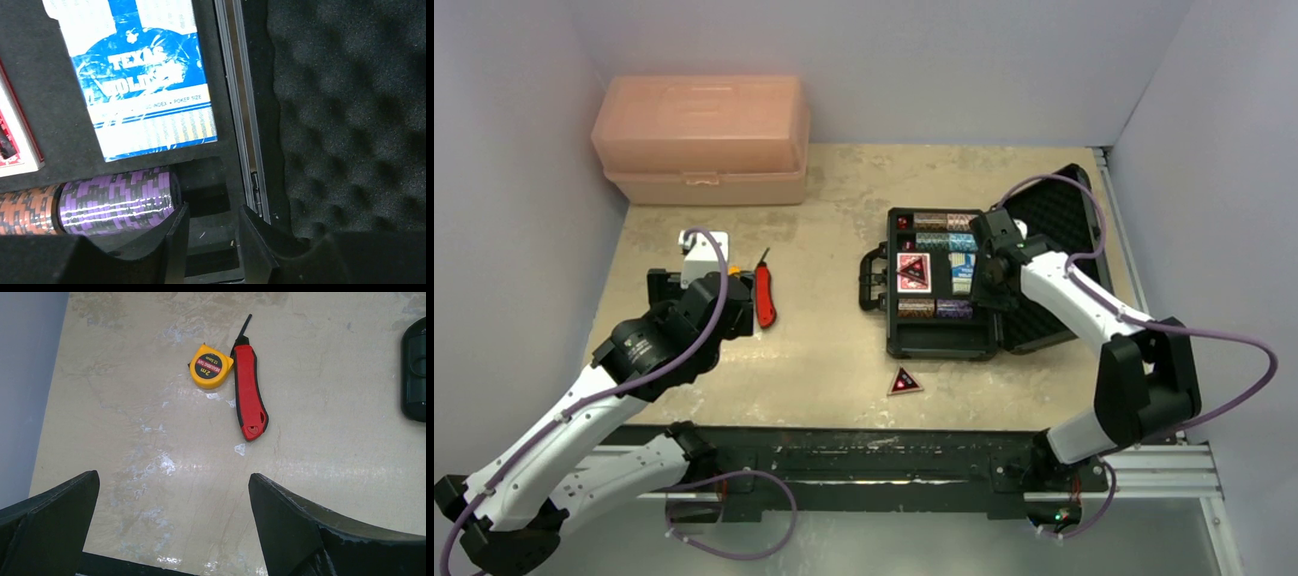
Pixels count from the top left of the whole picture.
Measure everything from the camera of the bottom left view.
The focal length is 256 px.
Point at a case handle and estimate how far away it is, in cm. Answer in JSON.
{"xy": [419, 369], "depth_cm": 31.6}
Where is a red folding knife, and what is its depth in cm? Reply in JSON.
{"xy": [249, 392], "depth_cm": 35.6}
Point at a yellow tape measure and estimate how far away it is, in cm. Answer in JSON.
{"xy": [210, 366], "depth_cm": 37.3}
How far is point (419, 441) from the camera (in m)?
0.320
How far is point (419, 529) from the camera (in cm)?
30.5
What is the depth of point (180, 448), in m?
0.384
